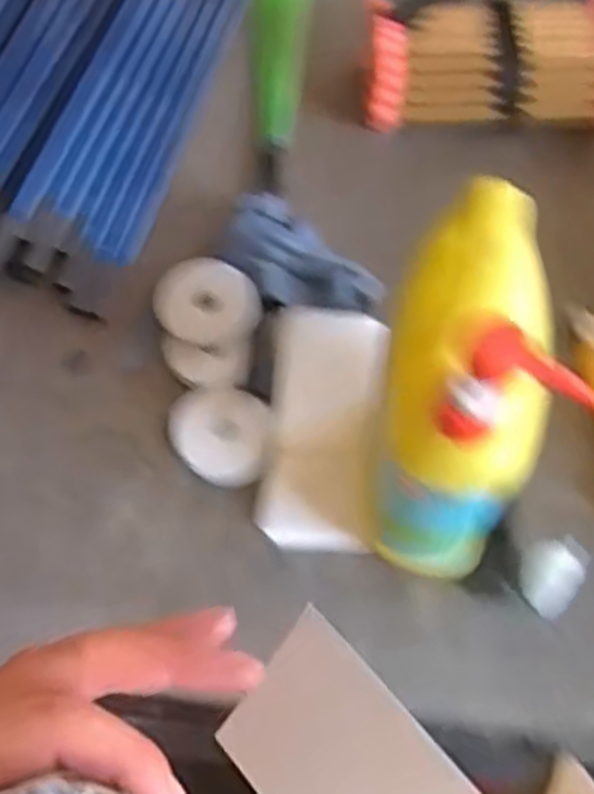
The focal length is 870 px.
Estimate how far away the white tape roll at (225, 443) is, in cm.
59.2
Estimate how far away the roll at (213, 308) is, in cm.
63.4
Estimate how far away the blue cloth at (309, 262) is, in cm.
64.9
